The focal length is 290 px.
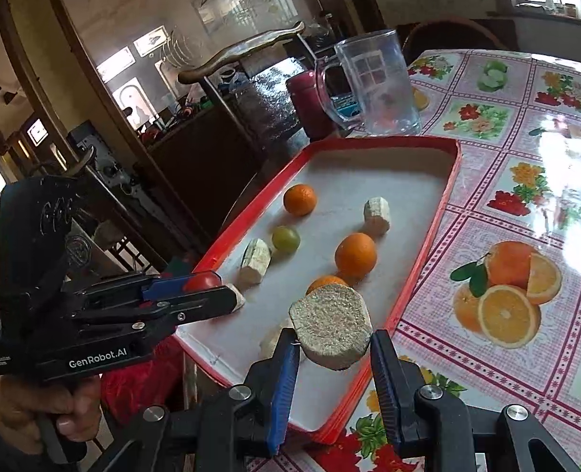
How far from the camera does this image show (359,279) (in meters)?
0.228

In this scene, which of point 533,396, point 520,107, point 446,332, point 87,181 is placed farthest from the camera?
point 87,181

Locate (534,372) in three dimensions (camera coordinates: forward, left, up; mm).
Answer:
(113, -141, -79)

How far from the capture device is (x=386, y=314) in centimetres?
19.4

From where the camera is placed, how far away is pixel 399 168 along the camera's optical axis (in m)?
0.310

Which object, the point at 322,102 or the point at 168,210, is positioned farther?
the point at 168,210

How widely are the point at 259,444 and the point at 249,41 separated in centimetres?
90.7

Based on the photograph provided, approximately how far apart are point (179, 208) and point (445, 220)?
1199 millimetres

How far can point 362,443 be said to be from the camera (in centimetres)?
13.8

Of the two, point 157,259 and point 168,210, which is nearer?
point 157,259

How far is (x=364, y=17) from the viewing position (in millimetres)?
1404

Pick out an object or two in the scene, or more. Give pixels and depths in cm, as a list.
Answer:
- pale round banana chunk [330, 324]: 11.3 cm
- tomato [200, 280]: 20.2 cm

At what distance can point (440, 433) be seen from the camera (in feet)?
0.174

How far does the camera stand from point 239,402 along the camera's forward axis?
7.4 cm

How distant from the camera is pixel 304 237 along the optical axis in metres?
0.299

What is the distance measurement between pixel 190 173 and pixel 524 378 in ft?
4.167

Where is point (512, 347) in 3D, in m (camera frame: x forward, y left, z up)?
(0.132, -0.135, -0.067)

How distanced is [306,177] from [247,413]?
1.102 feet
